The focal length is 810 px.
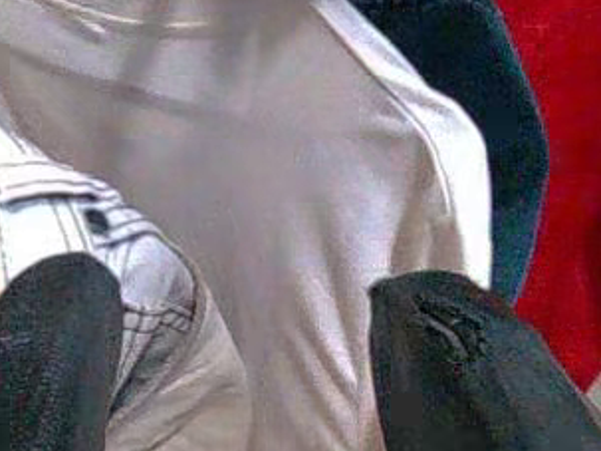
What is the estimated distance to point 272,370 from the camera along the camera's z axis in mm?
339

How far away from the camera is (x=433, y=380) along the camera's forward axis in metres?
0.08

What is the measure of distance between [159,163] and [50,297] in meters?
0.27

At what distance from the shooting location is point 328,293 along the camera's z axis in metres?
0.32

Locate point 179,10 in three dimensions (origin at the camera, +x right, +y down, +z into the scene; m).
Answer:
(-0.048, -0.085, 0.318)

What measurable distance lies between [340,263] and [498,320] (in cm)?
23.0

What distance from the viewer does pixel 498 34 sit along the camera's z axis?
0.34 meters

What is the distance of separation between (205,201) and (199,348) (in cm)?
8.7

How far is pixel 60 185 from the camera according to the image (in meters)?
0.21

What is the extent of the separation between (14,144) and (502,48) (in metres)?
0.21

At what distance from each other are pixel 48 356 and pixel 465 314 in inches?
1.62

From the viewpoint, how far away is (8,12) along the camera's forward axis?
0.36 m

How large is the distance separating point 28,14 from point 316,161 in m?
0.15

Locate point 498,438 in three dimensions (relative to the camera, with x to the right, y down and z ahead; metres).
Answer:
(0.016, 0.017, 0.069)

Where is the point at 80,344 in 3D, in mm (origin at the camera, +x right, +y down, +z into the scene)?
(-22, 12, 77)

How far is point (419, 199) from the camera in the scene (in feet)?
0.96

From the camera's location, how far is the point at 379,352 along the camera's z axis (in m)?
0.10

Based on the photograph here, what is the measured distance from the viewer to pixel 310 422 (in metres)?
0.33
